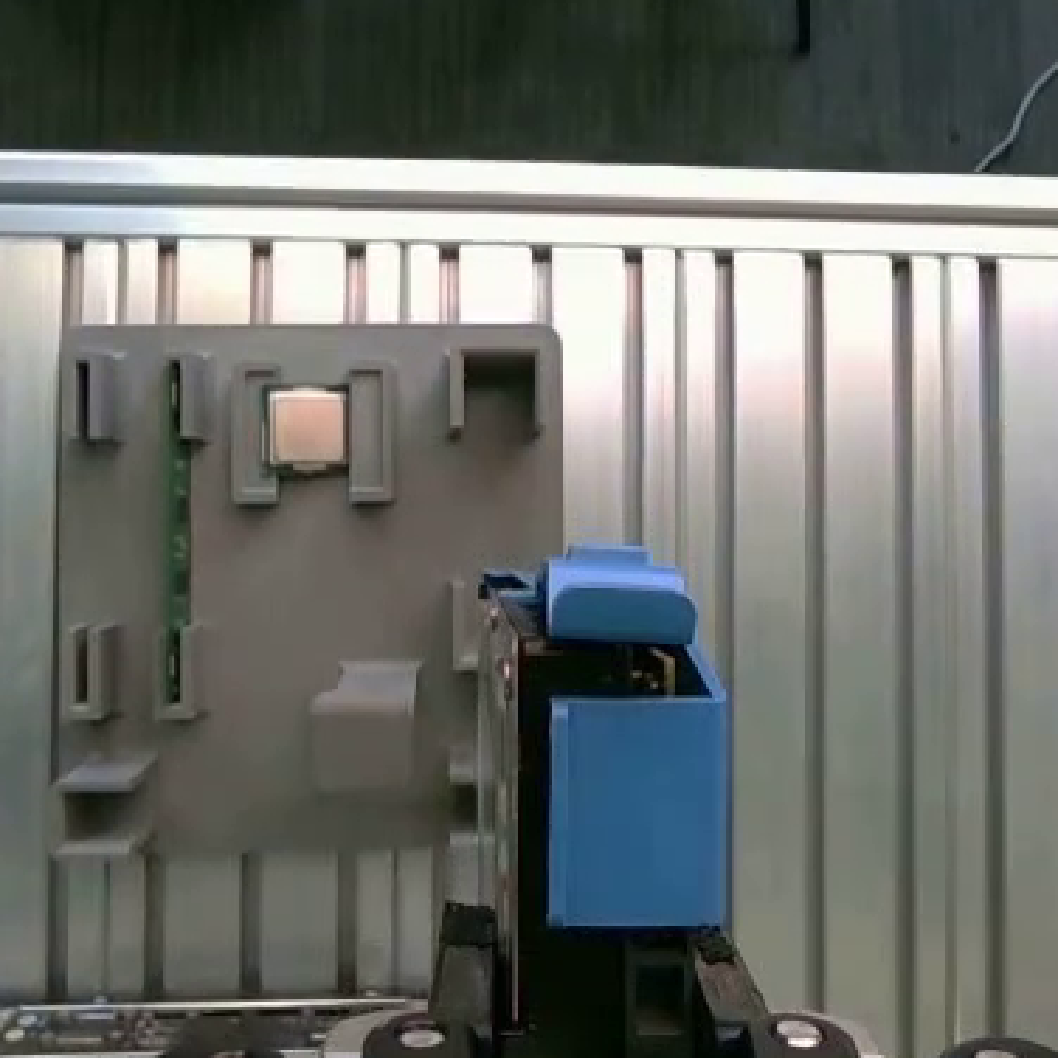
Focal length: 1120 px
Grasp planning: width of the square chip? approximately 2.9 centimeters
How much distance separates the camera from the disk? approximately 12.4 centimeters
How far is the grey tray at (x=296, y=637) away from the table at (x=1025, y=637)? approximately 31.3 centimeters
